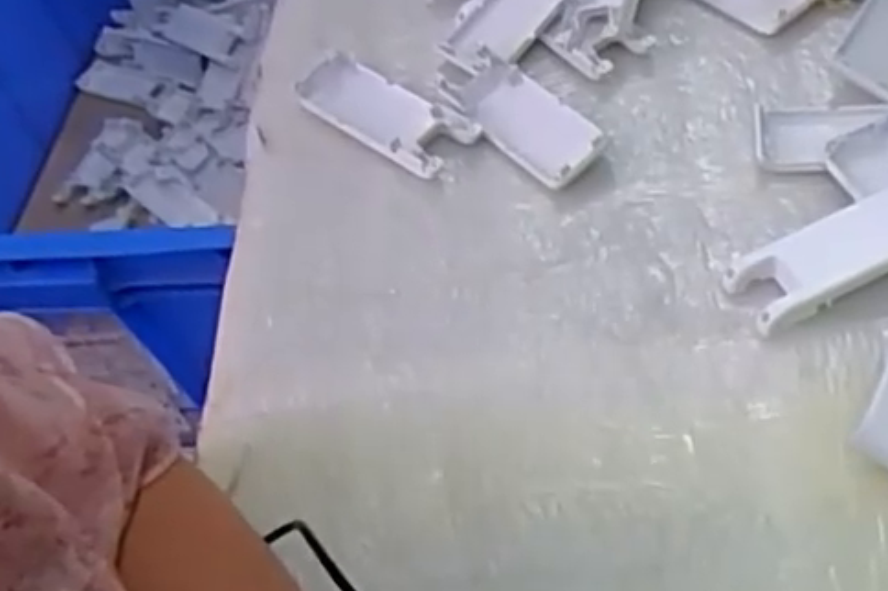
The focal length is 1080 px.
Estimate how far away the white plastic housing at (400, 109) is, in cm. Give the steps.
Endpoints: (324, 58), (472, 141)
Actual span ≈ 8.8 cm
Span in the image = √((472 - 324)² + (141 - 58)²) = 170 px
Depth = focal length × actual span / span in the image = 1080 × 8.8 / 170 = 55.9 cm
